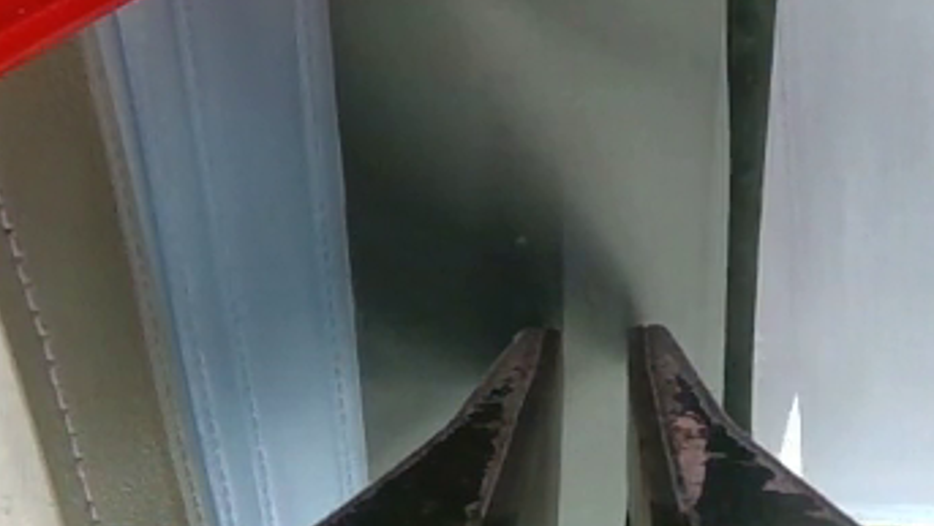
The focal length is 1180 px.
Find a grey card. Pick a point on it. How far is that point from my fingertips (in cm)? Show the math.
Where the fingertips would meet: at (588, 353), depth ≈ 14.9 cm
Grey card: at (532, 77), depth ≈ 13.6 cm
Forward = object depth − fingertip depth = 13.6 − 14.9 = -1.3 cm
Right of the fingertips ≈ -0.6 cm
Down from the fingertips ≈ -3.3 cm
Distance = √(forward² + right² + down²) = √((-1.3)² + (-0.6)² + (-3.3)²) = 3.6 cm
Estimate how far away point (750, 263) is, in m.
0.154
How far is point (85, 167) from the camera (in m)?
0.123
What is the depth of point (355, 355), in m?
0.138
